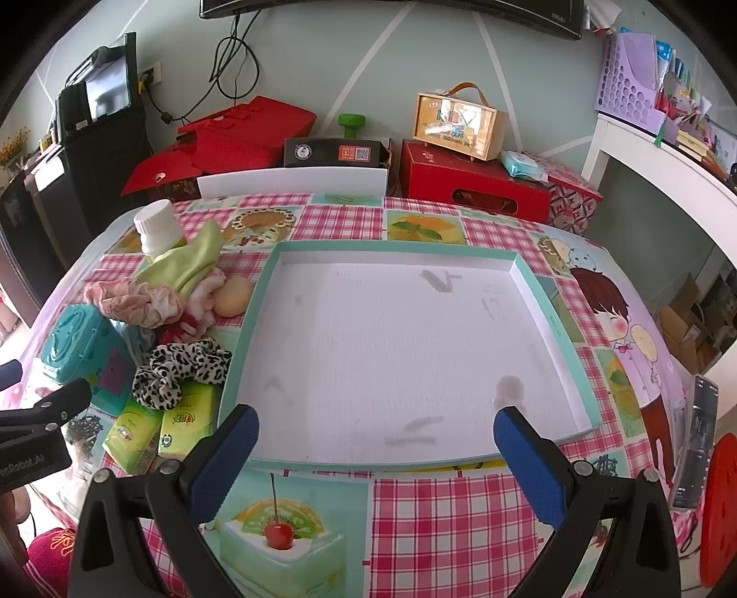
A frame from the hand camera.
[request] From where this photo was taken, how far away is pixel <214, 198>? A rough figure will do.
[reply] Somewhere near 17 inches.
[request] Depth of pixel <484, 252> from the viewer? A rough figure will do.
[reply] About 12 inches from the camera.
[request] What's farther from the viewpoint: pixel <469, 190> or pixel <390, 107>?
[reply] Pixel <390, 107> is further away.
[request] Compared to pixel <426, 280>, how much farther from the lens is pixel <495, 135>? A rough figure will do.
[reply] That's about 7 inches.
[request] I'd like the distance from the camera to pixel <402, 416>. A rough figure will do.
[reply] Depth: 8 inches.
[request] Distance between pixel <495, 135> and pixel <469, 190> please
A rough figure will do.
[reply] I'd say 7 inches.
